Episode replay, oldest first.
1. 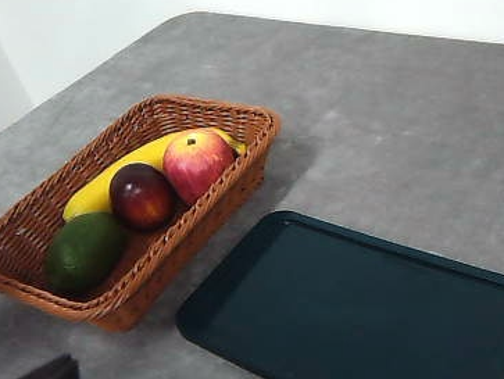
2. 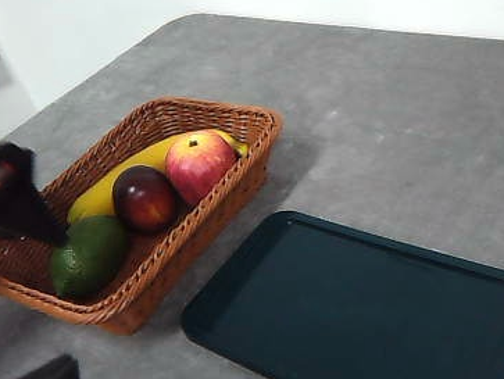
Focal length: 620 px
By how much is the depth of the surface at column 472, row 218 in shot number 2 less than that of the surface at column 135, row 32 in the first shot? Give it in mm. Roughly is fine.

626 mm.

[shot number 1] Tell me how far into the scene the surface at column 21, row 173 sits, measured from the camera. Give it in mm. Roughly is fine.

791 mm.

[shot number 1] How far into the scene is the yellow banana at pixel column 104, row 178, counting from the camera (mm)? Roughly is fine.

644 mm.

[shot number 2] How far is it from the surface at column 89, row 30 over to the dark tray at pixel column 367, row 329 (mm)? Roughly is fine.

956 mm.

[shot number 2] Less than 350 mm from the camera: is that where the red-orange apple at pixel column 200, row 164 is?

No.

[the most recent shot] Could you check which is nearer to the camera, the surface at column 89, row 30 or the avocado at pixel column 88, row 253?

The avocado at pixel column 88, row 253.

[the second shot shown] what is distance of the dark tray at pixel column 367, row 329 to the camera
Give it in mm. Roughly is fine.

478 mm.

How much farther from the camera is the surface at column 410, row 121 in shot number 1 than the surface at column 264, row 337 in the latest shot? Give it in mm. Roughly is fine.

183 mm.

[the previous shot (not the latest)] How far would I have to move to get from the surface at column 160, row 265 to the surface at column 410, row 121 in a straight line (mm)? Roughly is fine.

326 mm.

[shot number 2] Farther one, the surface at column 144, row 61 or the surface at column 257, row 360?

The surface at column 144, row 61.

